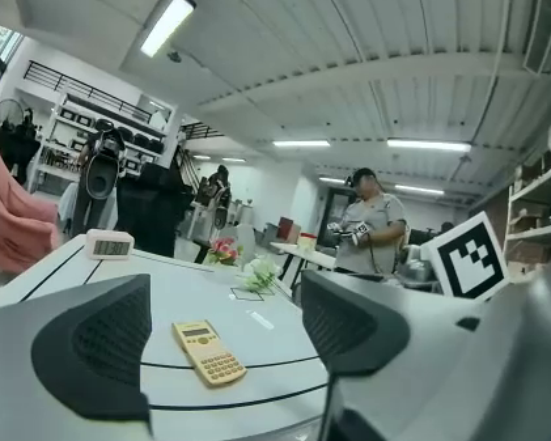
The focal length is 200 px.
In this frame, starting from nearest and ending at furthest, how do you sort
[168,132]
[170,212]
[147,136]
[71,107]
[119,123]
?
[170,212] → [71,107] → [119,123] → [147,136] → [168,132]

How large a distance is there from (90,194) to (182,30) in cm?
225.5

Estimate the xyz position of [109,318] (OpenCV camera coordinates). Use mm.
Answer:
(-53, 37, 50)

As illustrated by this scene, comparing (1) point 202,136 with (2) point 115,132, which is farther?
(1) point 202,136

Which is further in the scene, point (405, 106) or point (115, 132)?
point (405, 106)

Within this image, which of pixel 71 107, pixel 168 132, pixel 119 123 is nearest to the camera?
pixel 71 107

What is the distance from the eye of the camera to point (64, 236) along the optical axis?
1494mm

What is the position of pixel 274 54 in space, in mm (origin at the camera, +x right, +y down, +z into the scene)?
(81, -1987, 1900)

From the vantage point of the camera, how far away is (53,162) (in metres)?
1.74

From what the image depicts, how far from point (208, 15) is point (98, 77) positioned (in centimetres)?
341.4

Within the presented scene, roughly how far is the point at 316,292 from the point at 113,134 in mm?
2490

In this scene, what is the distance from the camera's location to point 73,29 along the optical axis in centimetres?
100.8

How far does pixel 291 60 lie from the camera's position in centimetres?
198.6

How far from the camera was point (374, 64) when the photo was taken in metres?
1.69

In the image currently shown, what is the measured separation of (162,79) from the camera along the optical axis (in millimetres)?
2574

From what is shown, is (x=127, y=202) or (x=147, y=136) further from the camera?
(x=147, y=136)

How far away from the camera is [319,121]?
338.1 centimetres

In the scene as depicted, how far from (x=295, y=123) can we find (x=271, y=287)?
3.63 meters

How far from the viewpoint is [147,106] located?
3382 millimetres

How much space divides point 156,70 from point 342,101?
10.206 ft

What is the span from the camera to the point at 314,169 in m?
5.47

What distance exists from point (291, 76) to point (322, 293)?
2.96 m

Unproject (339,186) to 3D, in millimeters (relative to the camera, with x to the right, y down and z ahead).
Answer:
(1816, -911, 5541)
